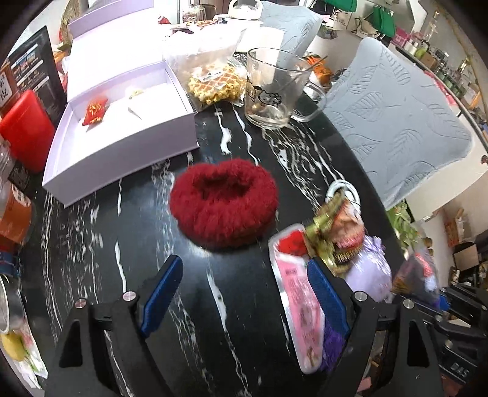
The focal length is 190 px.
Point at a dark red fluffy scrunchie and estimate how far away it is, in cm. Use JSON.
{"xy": [224, 204], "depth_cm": 15.7}
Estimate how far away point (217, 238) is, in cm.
15.5
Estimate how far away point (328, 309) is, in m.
0.08
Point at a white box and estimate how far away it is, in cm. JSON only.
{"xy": [88, 157], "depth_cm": 15.4}
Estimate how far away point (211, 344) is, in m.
0.14
